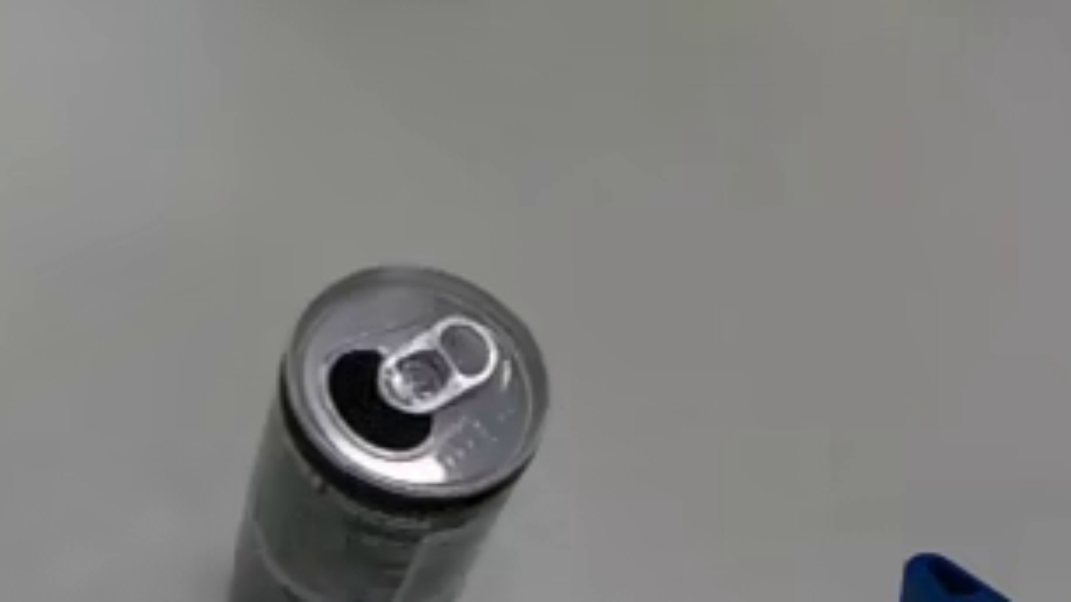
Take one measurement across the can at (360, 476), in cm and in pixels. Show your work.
Actual size: about 4.9 cm
Endpoints: (264, 428), (483, 537)
Apparent size = sqrt((483 - 264)^2 + (537 - 428)^2) = 245 px
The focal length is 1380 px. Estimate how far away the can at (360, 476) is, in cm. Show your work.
Depth = focal length * actual size / apparent size = 1380 * 4.9 / 245 = 27.6 cm
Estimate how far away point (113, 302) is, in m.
0.390
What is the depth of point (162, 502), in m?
0.355
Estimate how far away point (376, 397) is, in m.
0.263
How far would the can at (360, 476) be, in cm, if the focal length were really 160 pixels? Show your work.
Depth = focal length * actual size / apparent size = 160 * 4.9 / 245 = 3.2 cm
